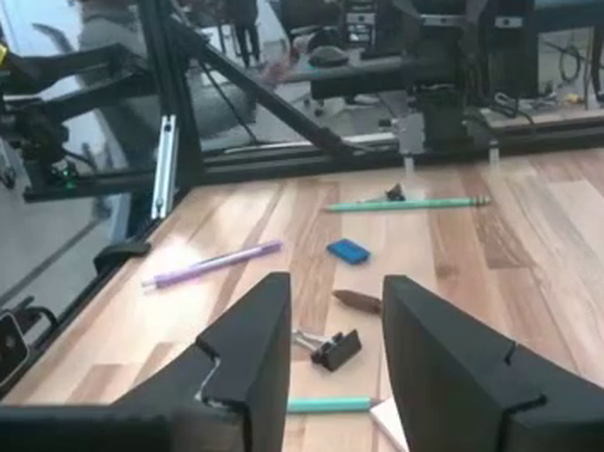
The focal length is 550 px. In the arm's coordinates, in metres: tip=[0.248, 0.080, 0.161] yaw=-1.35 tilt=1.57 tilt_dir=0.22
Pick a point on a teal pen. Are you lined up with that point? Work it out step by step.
Teal pen: at (345, 403)
Spot straight below the gripper: below the picture
Gap right in the picture ≈ 0.003 m
Gap up in the picture ≈ 0.180 m
Picture right, in the arm's axes = (cos(yaw), sin(yaw)) = (cos(-1.35), sin(-1.35)) = (0.219, -0.976)
Picture up, in the arm's axes = (-sin(yaw), cos(yaw)) = (0.976, 0.219)
Move = gap right × picture right + gap up × picture up = 0.003 × (0.219, -0.976) + 0.180 × (0.976, 0.219) = (0.176, 0.036) m
Goal = tip + move = (0.248, 0.080) + (0.176, 0.036) = (0.424, 0.116) m
Length of the move = √(0.176² + 0.036²) = 0.180 m
Lined up (within 0.02 m)? 0.180 ≥ 0.02, so no
